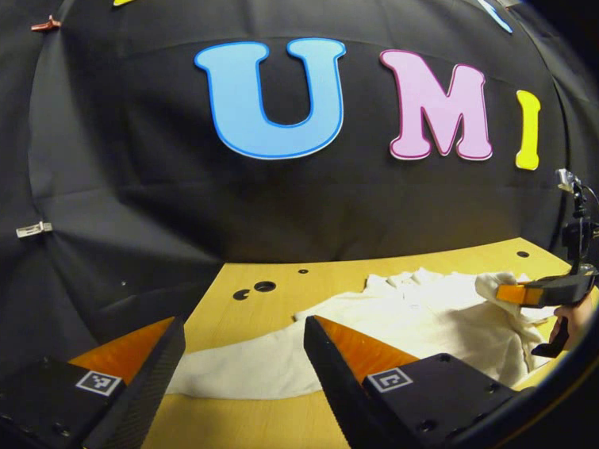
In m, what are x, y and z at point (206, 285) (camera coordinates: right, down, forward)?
(-0.260, 0.205, 0.681)

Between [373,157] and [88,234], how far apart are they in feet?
2.399

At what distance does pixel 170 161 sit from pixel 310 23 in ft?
1.701

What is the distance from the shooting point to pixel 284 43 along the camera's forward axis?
0.430 m

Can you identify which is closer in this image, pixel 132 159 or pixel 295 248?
pixel 132 159

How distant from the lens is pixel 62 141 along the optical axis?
0.380 meters

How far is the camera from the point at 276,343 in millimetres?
396

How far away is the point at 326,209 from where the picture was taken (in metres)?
0.617

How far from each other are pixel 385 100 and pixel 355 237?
396 millimetres

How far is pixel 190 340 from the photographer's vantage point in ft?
1.274

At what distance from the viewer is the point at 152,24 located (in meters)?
0.345

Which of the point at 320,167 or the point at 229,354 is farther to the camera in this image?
the point at 320,167

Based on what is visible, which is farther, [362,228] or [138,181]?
[362,228]

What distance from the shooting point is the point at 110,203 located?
50.6 centimetres

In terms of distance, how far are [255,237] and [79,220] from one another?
1.519ft

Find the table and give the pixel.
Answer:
[250, 433]

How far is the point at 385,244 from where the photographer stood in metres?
0.682

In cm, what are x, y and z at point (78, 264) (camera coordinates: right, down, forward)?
(-54.0, 13.0, 45.2)
